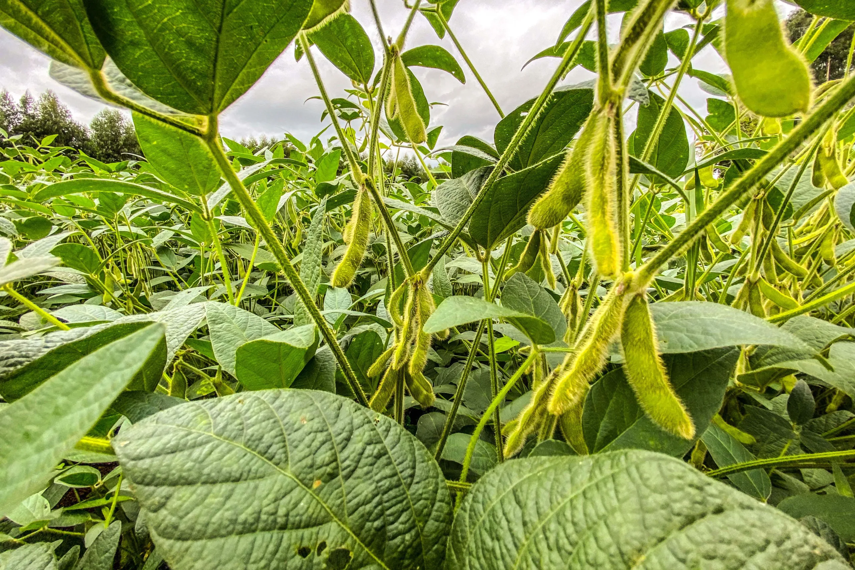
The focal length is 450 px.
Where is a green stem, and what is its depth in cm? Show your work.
Location: (281, 255)
Edge pixels: (209, 117), (366, 404)
Span in pixels = √((366 − 209)² + (404 − 117)²) = 327 px
Real span ≈ 11.8 cm
Distance = focal length × real span ÷ span in pixels = 450 × 11.8 ÷ 327 = 16.2 cm
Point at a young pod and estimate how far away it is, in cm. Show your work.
Location: (604, 200)
Edge pixels: (600, 121), (605, 277)
Span in pixels = √((605 − 600)² + (277 − 121)²) = 156 px
Real span ≈ 4.7 cm
Distance = focal length × real span ÷ span in pixels = 450 × 4.7 ÷ 156 = 13.6 cm
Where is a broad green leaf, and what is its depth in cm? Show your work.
Location: (715, 328)
Edge pixels: (653, 320), (812, 350)
Span in pixels = √((812 − 653)² + (350 − 320)²) = 162 px
Real span ≈ 5.6 cm
Distance = focal length × real span ÷ span in pixels = 450 × 5.6 ÷ 162 = 15.6 cm
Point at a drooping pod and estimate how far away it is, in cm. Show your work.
Location: (652, 371)
Edge pixels: (628, 304), (675, 434)
Span in pixels = √((675 − 628)² + (434 − 304)²) = 138 px
Real span ≈ 4.4 cm
Distance = focal length × real span ÷ span in pixels = 450 × 4.4 ÷ 138 = 14.3 cm
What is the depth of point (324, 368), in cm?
23.1
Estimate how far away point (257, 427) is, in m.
0.134
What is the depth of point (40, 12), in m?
0.122
